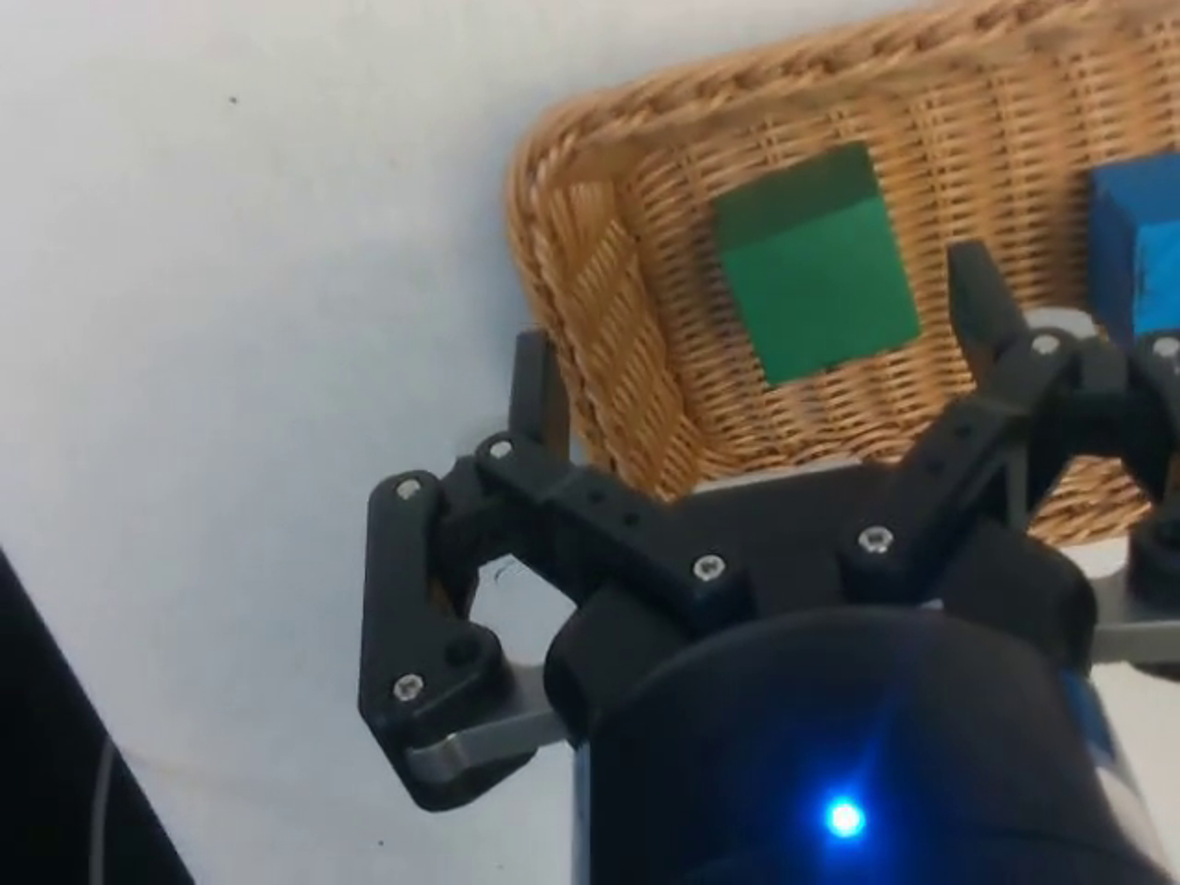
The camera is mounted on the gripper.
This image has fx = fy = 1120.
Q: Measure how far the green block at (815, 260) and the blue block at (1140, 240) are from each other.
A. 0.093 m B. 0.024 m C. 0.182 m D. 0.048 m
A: A.
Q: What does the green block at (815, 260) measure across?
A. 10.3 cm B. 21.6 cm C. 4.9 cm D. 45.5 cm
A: C.
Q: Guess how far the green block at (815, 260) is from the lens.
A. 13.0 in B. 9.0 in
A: A.
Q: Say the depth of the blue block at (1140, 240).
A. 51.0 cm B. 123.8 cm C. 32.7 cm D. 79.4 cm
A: C.
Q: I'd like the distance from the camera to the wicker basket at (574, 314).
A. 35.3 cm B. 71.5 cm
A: A.
